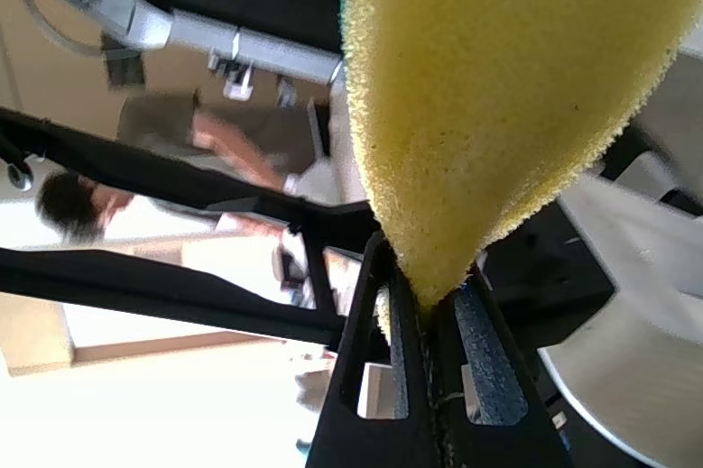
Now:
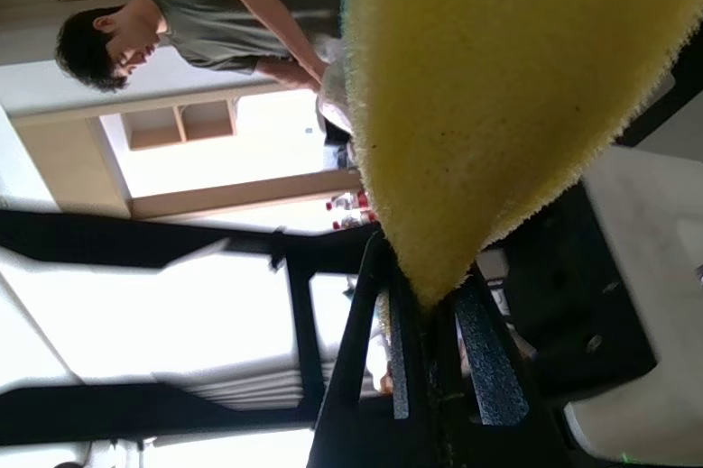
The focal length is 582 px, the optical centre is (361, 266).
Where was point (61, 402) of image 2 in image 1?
[129, 269]
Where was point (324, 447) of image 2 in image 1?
on the gripper
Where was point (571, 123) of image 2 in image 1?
on the gripper
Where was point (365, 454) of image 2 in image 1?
on the gripper
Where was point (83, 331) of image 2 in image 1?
out of view
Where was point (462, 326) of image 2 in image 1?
on the gripper
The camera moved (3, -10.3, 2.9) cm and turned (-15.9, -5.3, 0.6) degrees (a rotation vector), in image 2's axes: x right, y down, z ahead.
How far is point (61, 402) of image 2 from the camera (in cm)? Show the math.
Match in image 1: (129, 269)
Lens distortion: small
Corrected for the turn = (129, 269) rotated by (15.9, 5.3, -0.6) degrees = (182, 108)
Shift in y = 108 - 402 = -294 px
Pixels from centre = 108 - 266 = -158 px
Depth = (focal length × move down - pixels from centre × move ahead) / shift = (582 × (-10.3) - (-158) × 2.9) / (-294) = (-5994.6 - (-458.2)) / (-294) = -5536.4 / (-294) = 18.8 cm
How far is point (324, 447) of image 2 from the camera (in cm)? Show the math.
Match in image 1: it moves with the camera, so can't triangulate
Estimated depth ≈ 8.1 cm
